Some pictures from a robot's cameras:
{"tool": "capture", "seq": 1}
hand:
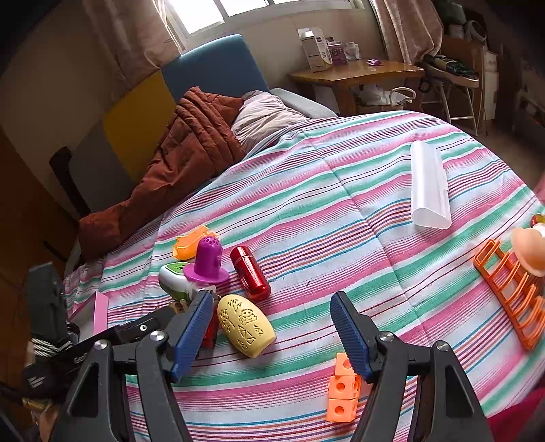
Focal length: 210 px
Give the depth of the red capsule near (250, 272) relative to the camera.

22.0 centimeters, roughly.

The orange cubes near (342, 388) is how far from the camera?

Roughly 12.3 centimeters.

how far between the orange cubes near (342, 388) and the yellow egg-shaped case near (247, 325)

Looks like 10.2 centimeters.

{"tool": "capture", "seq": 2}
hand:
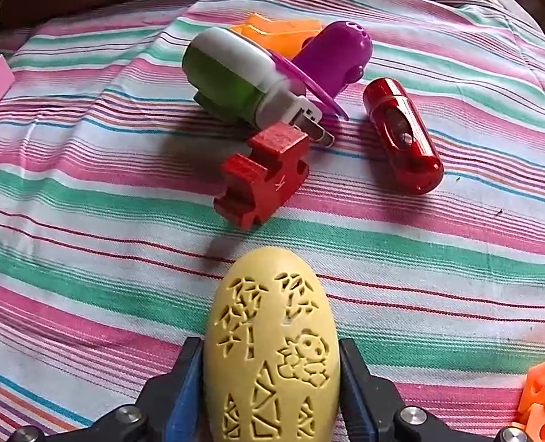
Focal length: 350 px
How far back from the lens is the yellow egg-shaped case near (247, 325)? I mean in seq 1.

I'd say 18.0 centimeters.

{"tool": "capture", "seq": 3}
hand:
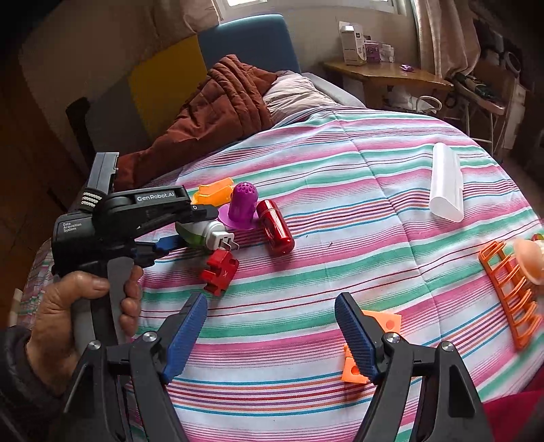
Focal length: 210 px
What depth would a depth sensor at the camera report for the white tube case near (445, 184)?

19.1 centimeters, roughly.

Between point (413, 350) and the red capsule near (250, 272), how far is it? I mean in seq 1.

I'd say 17.6 centimeters.

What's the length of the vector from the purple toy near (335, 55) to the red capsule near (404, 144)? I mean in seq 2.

It's about 5.5 centimeters.

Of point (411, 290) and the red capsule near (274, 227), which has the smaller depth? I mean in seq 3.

That's point (411, 290).

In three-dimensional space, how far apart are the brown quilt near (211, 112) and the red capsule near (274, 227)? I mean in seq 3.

Roughly 34.2 centimeters.

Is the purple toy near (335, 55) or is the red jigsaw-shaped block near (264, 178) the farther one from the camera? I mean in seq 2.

The purple toy is the more distant one.

